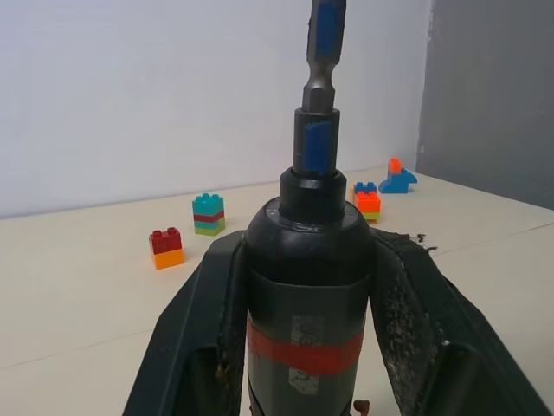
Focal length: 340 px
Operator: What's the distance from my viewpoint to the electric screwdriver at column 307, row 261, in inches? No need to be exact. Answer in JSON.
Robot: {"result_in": 3}
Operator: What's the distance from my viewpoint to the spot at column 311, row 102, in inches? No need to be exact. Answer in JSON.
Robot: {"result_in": 3}
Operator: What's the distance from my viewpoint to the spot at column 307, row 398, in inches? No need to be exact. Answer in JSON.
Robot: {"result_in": 4}
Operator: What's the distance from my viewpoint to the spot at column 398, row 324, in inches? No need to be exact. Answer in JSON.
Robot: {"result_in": 3}
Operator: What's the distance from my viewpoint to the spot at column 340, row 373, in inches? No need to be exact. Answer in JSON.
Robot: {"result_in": 4}
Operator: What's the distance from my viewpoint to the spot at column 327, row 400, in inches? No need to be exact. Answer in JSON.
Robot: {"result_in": 4}
